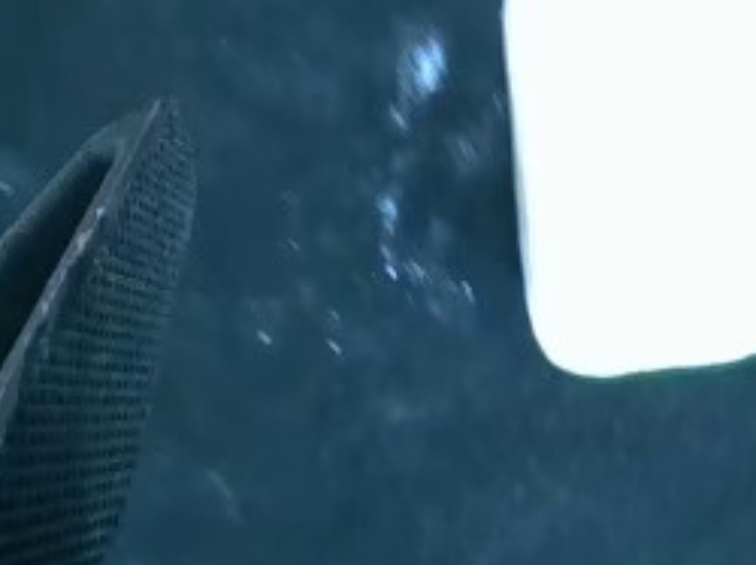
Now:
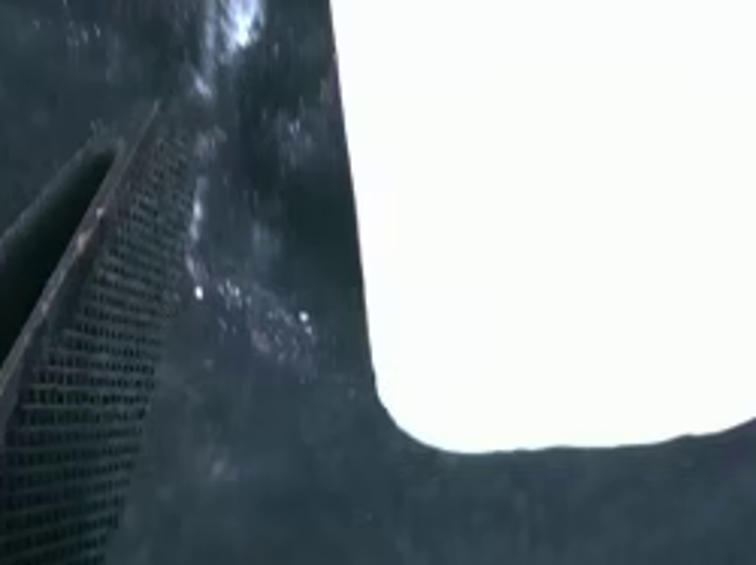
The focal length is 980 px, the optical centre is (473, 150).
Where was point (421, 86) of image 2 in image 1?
[579, 110]
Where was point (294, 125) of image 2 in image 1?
[467, 145]
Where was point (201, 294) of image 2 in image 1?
[395, 274]
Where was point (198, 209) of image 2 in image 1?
[392, 209]
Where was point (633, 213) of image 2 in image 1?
[720, 192]
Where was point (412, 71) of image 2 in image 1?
[573, 100]
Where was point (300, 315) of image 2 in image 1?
[464, 286]
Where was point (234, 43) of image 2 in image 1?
[424, 88]
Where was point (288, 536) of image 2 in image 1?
[446, 463]
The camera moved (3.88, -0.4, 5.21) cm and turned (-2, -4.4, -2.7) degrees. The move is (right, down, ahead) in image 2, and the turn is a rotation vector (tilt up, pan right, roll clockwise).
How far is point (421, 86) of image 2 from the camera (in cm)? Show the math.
In image 1: (579, 110)
Lens distortion: small
Without the rotation = (579, 110) rotated by (2, 4.4, 2.7) degrees = (659, 82)
Parallax in x = 659 - 421 = 238 px
Pixels from centre = 659 - 473 = 186 px
Depth = (focal length * move right - pixels from centre * move ahead) / parallax = (980 * 3.88 - 186 * 5.21) / 238 = (3802.4 - 969.06) / 238 = 2833.34 / 238 = 11.9 cm
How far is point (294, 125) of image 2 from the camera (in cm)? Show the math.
In image 1: (467, 145)
Lens distortion: small
Without the rotation = (467, 145) rotated by (2, 4.4, 2.7) degrees = (543, 112)
Parallax in x = 543 - 294 = 249 px
Pixels from centre = 543 - 473 = 70 px
Depth = (focal length * move right - pixels from centre * move ahead) / parallax = (980 * 3.88 - 70 * 5.21) / 249 = (3802.4 - 364.7) / 249 = 3437.7 / 249 = 13.8 cm
